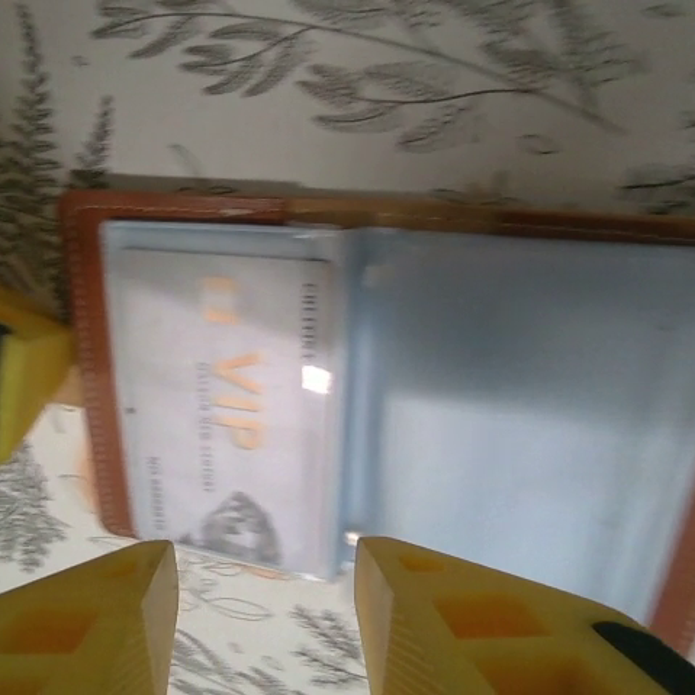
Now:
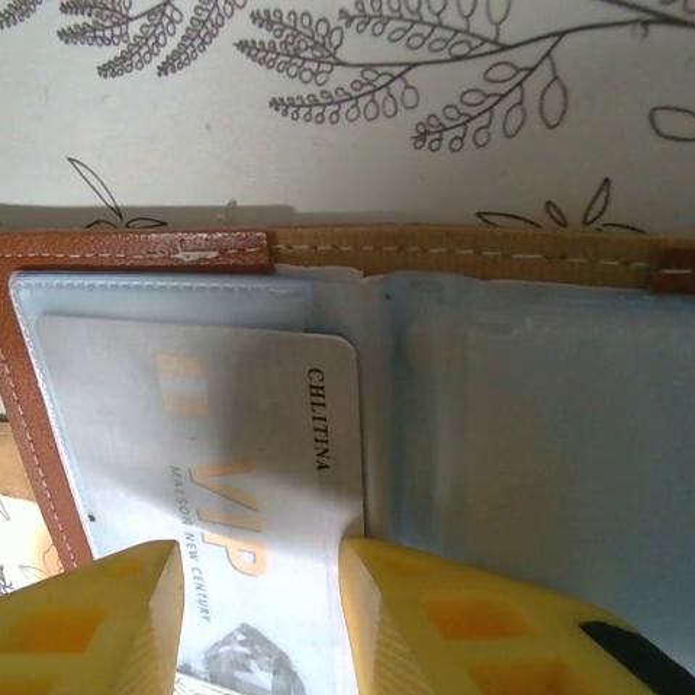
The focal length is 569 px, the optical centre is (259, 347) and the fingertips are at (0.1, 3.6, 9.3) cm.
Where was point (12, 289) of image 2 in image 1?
[100, 231]
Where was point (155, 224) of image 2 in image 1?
[227, 190]
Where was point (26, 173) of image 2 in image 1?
[138, 153]
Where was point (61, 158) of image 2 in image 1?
[168, 144]
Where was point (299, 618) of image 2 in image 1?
[281, 482]
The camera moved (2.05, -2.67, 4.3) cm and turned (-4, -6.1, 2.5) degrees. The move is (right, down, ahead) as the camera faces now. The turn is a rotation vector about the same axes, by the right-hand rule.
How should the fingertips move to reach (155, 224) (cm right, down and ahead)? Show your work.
Match in image 1: (227, 190)
Lens distortion: small
Corrected for the turn = (227, 190) rotated by (4, 6.1, -2.5) degrees = (280, 147)
Disparity in x = 280 - 155 = 125 px
Pixels from centre = 280 - 259 = 21 px
Depth = (focal length * move right - pixels from centre * move ahead) / disparity = (569 * 2.05 - 21 * 4.3) / 125 = (1166.45 - 90.3) / 125 = 1076.15 / 125 = 8.6 cm
Right of the camera = (x - centre x) * depth / focal length = (155 - 259) * 8.6 / 569 = -1.6 cm
Down from the camera = (y - centre y) * depth / focal length = (224 - 347) * 8.6 / 569 = -1.9 cm
From the fingertips = (right, down, depth) - fingertips = (-1.6, -1.9, 8.6) - (0.1, 3.6, 9.3) = (-1.7, -5.5, -0.7) cm
Would closing now pinch that exact spot? no
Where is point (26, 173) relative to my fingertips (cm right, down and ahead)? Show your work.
Match in image 1: (138, 153)
Lens distortion: small
Corrected for the turn = (138, 153) rotated by (4, 6.1, -2.5) degrees = (189, 116)
Disparity in x = 189 - 26 = 163 px
Pixels from centre = 189 - 259 = -70 px
Depth = (focal length * move right - pixels from centre * move ahead) / disparity = (569 * 2.05 - (-70) * 4.3) / 163 = (1166.45 - (-301)) / 163 = 1467.45 / 163 = 9.0 cm
Right of the camera = (x - centre x) * depth / focal length = (26 - 259) * 9.0 / 569 = -3.7 cm
Down from the camera = (y - centre y) * depth / focal length = (173 - 347) * 9.0 / 569 = -2.8 cm
From the fingertips = (right, down, depth) - fingertips = (-3.7, -2.8, 9.0) - (0.1, 3.6, 9.3) = (-3.8, -6.4, -0.3) cm
Would closing now pinch that exact spot? no
